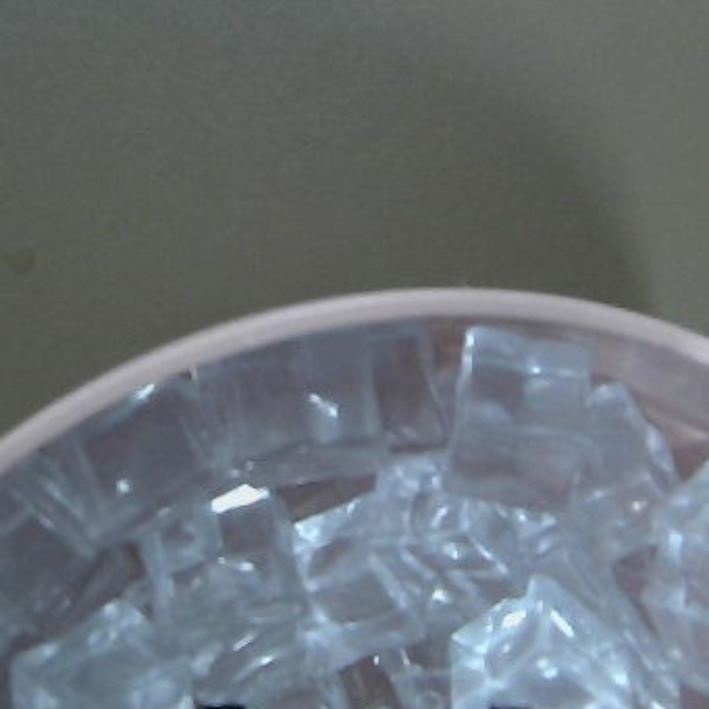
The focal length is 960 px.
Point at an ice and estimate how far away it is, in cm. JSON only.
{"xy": [113, 676], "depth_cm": 16.5}
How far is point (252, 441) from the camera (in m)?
0.161
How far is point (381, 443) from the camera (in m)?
0.168
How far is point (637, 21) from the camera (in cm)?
22.9
